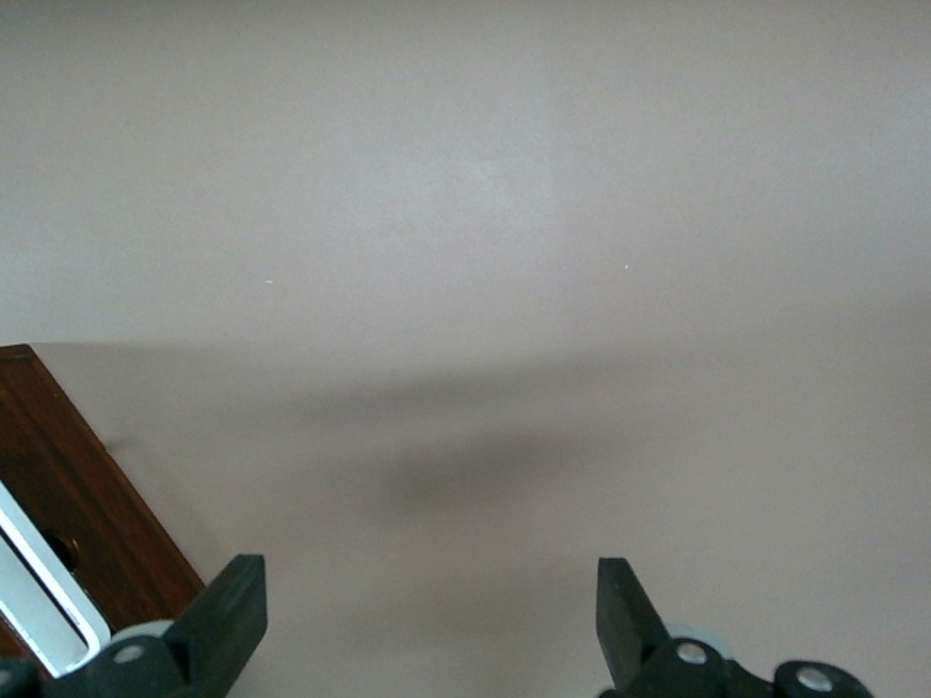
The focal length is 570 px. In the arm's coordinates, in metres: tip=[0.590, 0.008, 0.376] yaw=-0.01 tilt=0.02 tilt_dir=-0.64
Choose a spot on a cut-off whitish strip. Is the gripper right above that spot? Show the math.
Cut-off whitish strip: at (44, 589)
Spot straight below the gripper: (449, 339)
Offset right in the image ≈ -0.287 m
Offset up in the image ≈ -0.149 m
Image right, in the arm's axes = (cos(yaw), sin(yaw)) = (cos(-0.01), sin(-0.01)) = (1.000, -0.010)
Image up, in the arm's axes = (-sin(yaw), cos(yaw)) = (0.010, 1.000)
Move = offset right * image right + offset up * image up = -0.287 * (1.000, -0.010) + (-0.149) * (0.010, 1.000) = (-0.288, -0.146) m
New position = tip + move = (0.590, 0.008) + (-0.288, -0.146) = (0.302, -0.138) m
Length of the move = sqrt((-0.288)^2 + (-0.146)^2) = 0.323 m
Lined up (within 0.02 m)? 0.323 >= 0.02, so no
